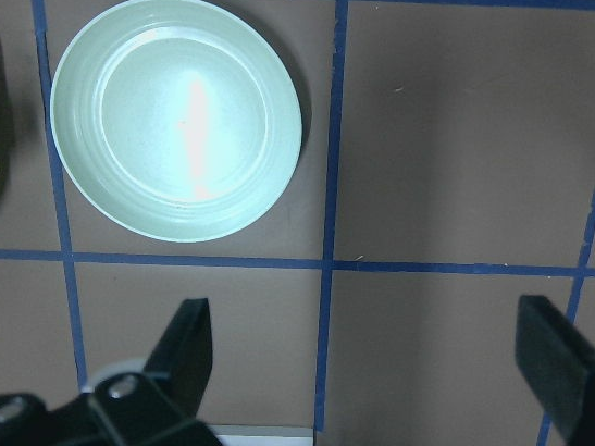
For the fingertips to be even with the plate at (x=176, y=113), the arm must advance 0.274 meters.
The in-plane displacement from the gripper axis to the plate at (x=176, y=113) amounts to 0.142 meters left and 0.041 meters up.
